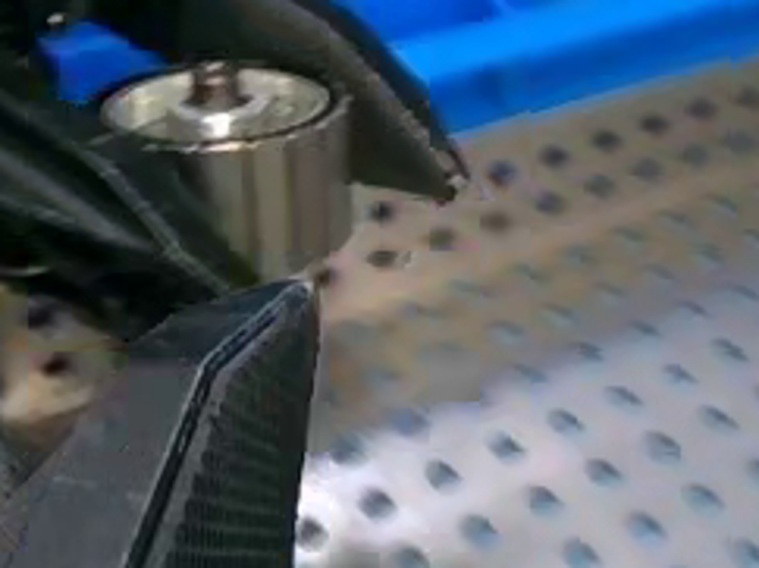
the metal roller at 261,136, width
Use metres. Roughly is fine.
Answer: About 0.03 m
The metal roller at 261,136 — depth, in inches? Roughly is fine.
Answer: About 6 in
